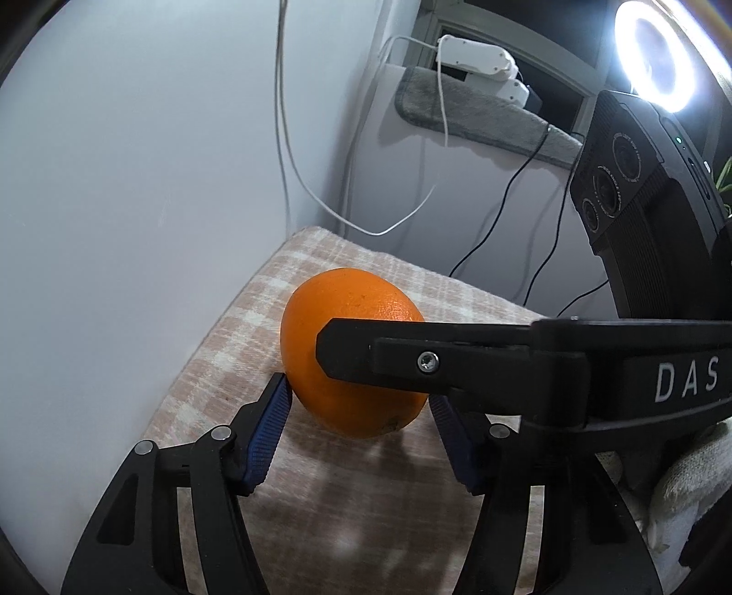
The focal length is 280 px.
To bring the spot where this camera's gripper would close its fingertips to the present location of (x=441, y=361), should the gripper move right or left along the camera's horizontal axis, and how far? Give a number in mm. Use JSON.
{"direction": "right", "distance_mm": 18}

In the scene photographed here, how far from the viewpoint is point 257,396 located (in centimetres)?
14.2

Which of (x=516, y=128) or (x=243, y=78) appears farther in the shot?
(x=516, y=128)

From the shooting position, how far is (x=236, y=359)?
15.3 cm

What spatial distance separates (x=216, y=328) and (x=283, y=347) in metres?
0.084

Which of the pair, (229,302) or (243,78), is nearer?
(243,78)

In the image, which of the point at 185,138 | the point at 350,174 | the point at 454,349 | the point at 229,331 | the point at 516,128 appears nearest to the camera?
the point at 454,349

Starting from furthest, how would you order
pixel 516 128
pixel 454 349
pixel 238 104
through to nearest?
1. pixel 516 128
2. pixel 238 104
3. pixel 454 349

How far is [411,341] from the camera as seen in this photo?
67mm

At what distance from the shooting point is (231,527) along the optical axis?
0.041m

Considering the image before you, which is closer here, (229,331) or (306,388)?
(306,388)

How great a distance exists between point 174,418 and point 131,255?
8.7cm

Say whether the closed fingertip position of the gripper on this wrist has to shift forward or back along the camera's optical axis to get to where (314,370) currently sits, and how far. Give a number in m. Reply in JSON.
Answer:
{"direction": "back", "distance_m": 0.034}

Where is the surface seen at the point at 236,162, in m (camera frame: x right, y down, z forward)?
(-0.069, -0.080, 0.132)

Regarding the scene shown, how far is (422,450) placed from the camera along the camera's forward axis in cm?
13.9

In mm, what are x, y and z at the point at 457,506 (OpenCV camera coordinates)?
(51, 107, 114)

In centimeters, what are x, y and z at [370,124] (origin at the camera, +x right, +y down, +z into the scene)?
(1.3, -24.7, 33.0)

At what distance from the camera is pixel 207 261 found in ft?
0.462

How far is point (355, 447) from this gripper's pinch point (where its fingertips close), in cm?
4.1

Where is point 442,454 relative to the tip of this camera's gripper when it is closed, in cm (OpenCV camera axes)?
(4.6, 5.0, 0.8)

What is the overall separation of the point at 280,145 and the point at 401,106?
0.211 meters

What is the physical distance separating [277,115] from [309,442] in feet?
0.654

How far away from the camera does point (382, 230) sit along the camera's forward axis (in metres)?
0.437

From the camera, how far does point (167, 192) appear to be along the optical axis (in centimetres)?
9.0

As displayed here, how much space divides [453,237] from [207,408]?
0.401 metres

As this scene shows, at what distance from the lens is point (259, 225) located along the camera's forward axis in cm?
19.2

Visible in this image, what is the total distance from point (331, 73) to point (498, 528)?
30.5 cm
